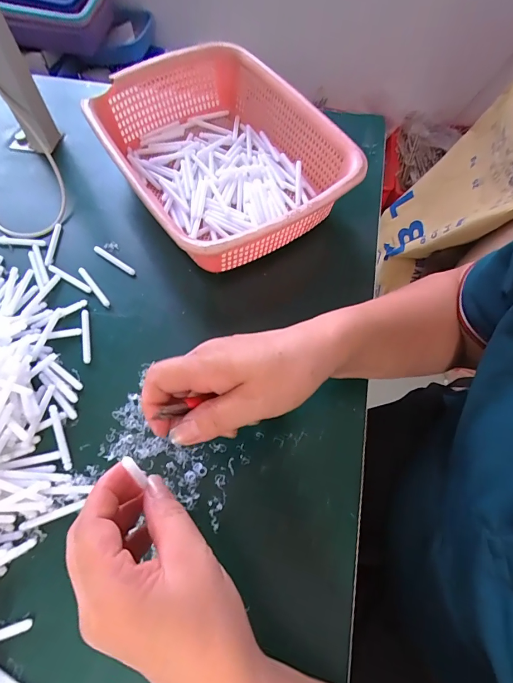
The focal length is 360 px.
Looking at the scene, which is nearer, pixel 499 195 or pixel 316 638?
pixel 316 638

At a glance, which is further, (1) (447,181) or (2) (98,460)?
(1) (447,181)

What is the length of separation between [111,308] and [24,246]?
0.441ft

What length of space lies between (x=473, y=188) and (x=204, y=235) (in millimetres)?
916

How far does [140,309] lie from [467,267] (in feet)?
1.079

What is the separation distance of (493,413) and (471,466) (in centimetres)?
4.1

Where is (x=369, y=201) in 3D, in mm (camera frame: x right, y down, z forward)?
(133, -164, 431)

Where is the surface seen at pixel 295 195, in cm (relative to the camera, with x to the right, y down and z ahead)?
(4.6, -17.4, 43.8)

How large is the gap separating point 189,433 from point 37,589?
185 millimetres

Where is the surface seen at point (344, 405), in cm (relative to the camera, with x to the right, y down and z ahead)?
(8.2, 6.0, 34.1)

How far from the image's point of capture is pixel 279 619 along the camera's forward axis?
26.7 centimetres

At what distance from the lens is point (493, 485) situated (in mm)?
228

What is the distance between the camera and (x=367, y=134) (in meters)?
0.487

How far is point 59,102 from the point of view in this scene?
550 mm

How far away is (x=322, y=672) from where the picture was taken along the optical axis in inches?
9.78

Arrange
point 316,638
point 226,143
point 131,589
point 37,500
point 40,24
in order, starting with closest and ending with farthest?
point 131,589 < point 316,638 < point 37,500 < point 226,143 < point 40,24

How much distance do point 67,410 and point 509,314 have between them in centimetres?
36.0

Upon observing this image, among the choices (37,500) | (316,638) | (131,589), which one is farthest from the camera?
(37,500)

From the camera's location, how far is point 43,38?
3.397 ft

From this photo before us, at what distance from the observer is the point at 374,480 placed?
42.3cm

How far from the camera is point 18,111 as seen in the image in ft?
1.379

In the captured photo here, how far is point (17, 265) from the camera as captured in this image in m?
0.397

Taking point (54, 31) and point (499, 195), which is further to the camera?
point (54, 31)
